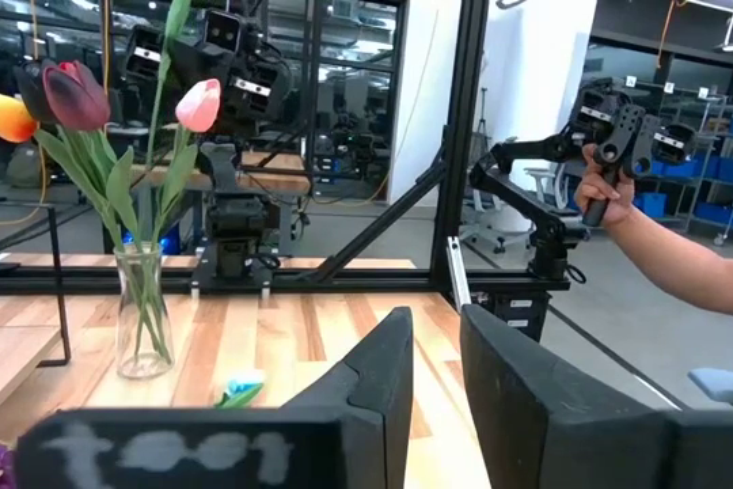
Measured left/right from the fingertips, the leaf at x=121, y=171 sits 0.25 metres left.
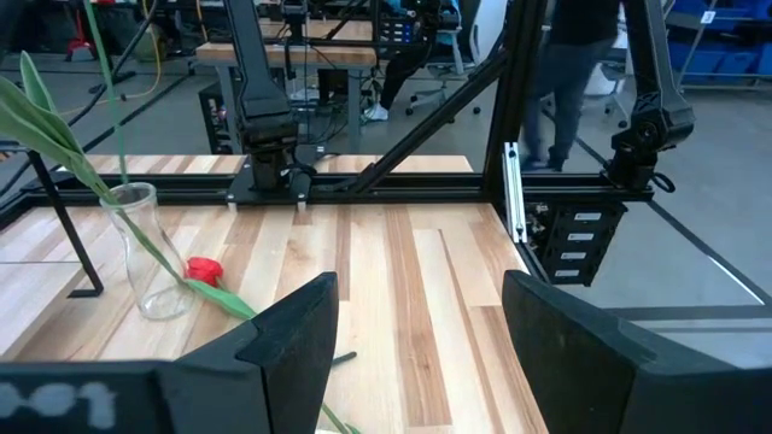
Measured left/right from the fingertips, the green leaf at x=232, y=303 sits 0.18 metres left.
